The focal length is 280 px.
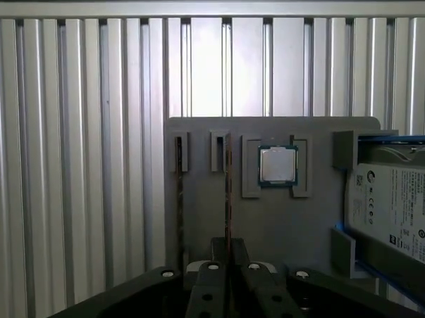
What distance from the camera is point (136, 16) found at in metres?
0.26

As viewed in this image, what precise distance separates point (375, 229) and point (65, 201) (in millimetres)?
276

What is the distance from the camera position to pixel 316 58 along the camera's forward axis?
0.27 m

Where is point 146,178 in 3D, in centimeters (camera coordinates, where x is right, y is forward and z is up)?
(-6.4, 26.9, -1.9)

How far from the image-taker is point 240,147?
0.847 feet

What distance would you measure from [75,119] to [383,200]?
274 mm

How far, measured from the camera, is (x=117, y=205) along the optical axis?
26.9cm

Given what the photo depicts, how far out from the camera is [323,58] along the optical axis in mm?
267

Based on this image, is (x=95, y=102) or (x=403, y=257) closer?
(x=403, y=257)

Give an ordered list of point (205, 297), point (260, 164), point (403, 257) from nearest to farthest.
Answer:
point (205, 297) < point (403, 257) < point (260, 164)

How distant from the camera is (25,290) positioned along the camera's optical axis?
270 mm

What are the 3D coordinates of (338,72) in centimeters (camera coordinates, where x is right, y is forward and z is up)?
(12.0, 26.7, 8.3)

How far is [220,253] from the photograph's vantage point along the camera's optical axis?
0.452ft

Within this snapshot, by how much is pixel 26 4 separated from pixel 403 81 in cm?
36.9

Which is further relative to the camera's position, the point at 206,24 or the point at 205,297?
the point at 206,24

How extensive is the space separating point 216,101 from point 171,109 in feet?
0.14

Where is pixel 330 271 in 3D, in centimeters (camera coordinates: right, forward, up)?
(11.4, 26.9, -10.9)

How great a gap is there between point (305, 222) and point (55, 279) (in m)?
0.25

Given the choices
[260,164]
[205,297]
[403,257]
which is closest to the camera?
[205,297]

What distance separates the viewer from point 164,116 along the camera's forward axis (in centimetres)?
26.5

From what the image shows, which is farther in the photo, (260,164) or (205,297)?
(260,164)

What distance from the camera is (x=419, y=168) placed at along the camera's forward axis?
173 mm

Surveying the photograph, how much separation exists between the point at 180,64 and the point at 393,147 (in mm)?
191
